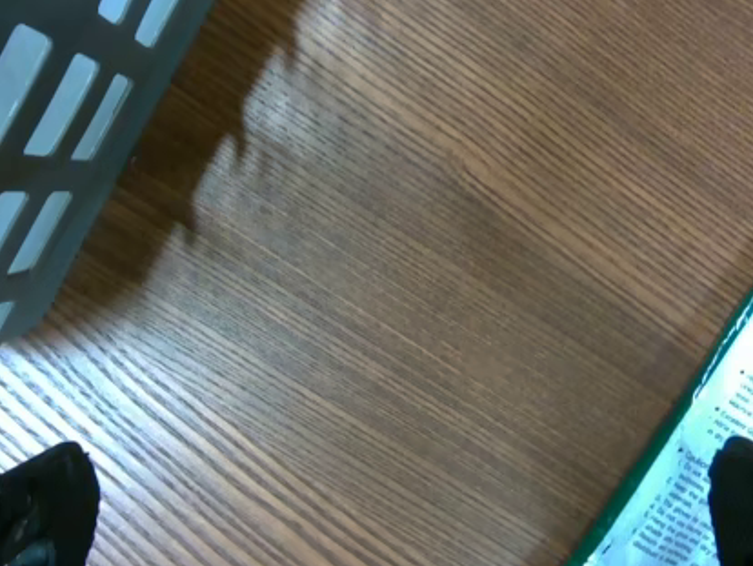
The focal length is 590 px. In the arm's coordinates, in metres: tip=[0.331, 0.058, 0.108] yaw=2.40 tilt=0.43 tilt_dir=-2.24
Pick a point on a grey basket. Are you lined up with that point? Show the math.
Grey basket: pixel (6, 40)
Going straight down, the gripper lands at: (415, 351)
Offset right in the picture ≈ -0.086 m
Offset up in the picture ≈ 0.080 m
Picture right, in the arm's axes = (cos(yaw), sin(yaw)) = (cos(2.40), sin(2.40)) = (-0.737, 0.675)
Picture up, in the arm's axes = (-sin(yaw), cos(yaw)) = (-0.675, -0.737)
Move = offset right × picture right + offset up × picture up = -0.086 × (-0.737, 0.675) + 0.080 × (-0.675, -0.737) = (0.009, -0.117) m
Target = tip + move = (0.331, 0.058) + (0.009, -0.117) = (0.340, -0.059) m
Length of the move = √(0.009² + (-0.117)²) = 0.117 m
Lined up (within 0.02 m)? 0.117 ≥ 0.02, so no
